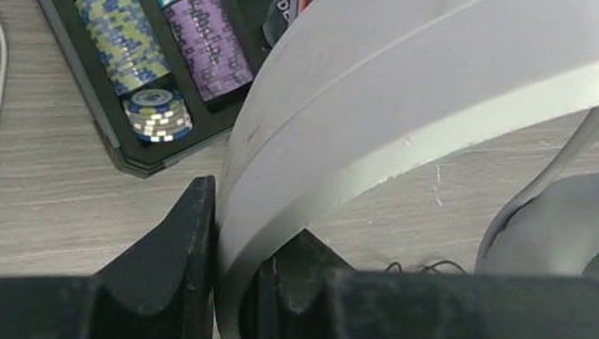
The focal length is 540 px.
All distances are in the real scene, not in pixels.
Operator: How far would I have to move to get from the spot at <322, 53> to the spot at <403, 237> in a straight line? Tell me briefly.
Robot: Best guess: 43.3 centimetres.
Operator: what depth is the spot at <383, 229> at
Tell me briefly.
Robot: It's 49.9 centimetres away.
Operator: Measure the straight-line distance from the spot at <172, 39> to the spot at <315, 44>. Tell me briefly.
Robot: The distance is about 28.1 centimetres.
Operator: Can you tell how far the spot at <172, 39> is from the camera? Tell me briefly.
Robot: That's 35.3 centimetres.
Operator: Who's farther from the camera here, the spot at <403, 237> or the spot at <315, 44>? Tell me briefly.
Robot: The spot at <403, 237>, it's more distant.
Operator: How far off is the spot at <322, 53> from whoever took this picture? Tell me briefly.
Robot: Depth: 9.2 centimetres.
